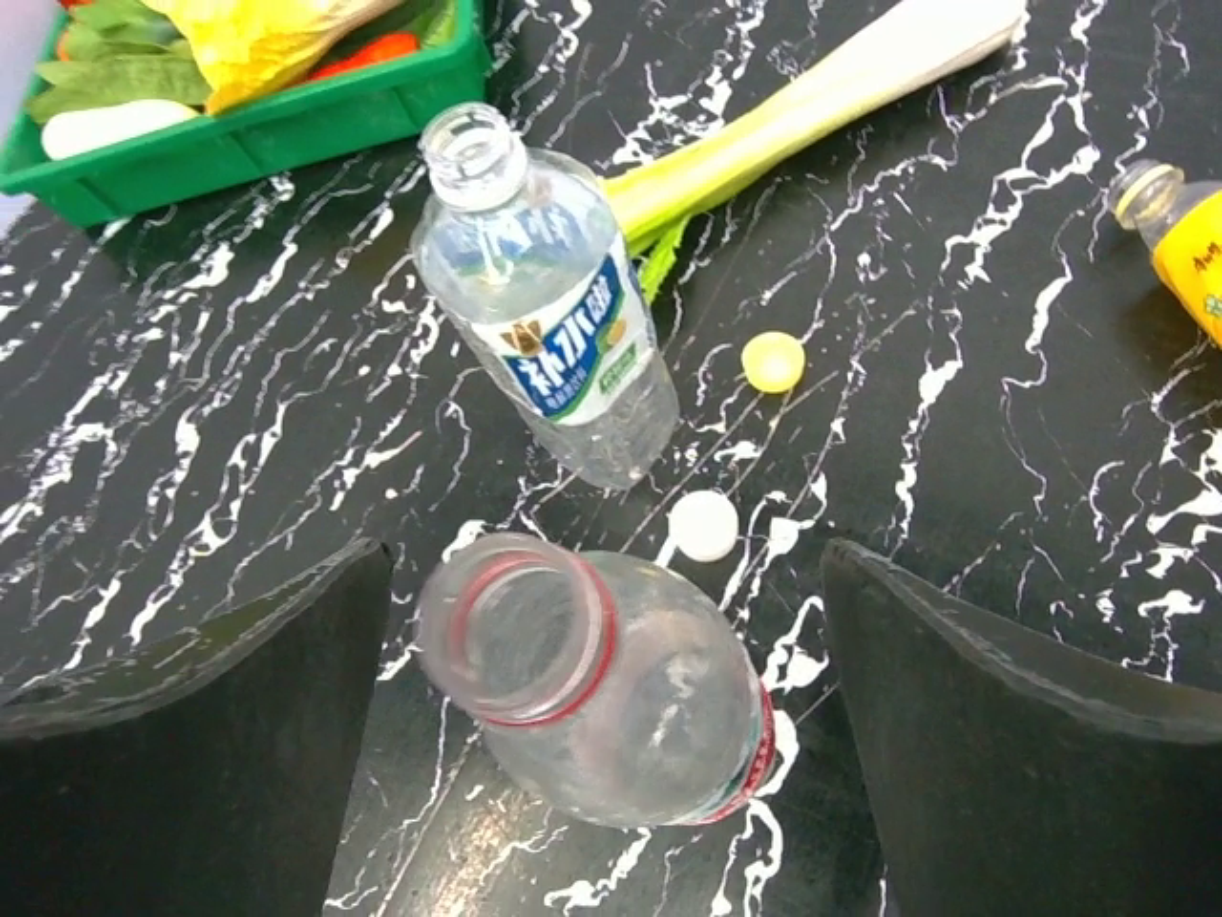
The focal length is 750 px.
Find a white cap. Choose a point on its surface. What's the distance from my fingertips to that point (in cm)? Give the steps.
Where the fingertips would meet: pixel (609, 564), depth ≈ 14.9 cm
White cap: pixel (701, 520), depth ≈ 35.0 cm
Forward = object depth − fingertip depth = 35.0 − 14.9 = 20.1 cm
Right of the fingertips ≈ 4.1 cm
Down from the fingertips ≈ 0.6 cm
Total distance = √(forward² + right² + down²) = √(20.1² + 4.1² + 0.6²) = 20.5 cm
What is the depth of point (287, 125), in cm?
51.7
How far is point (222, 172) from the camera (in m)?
0.55
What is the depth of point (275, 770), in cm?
9.9
